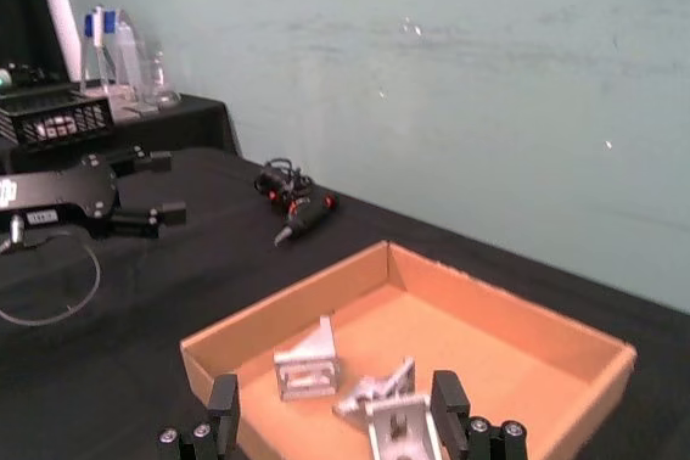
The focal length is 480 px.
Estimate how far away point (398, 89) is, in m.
0.871
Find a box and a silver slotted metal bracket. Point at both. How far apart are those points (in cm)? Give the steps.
Box: at (532, 365), depth ≈ 33.1 cm
Silver slotted metal bracket: at (307, 368), depth ≈ 30.5 cm
Offset across the image ≈ 15.7 cm
Depth offset = 33.1 - 30.5 = 2.6 cm
Total distance = √(offset across the image² + depth offset²) = √(15.7² + 2.6²) = 15.9 cm
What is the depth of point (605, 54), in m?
0.592
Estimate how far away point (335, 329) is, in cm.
38.2
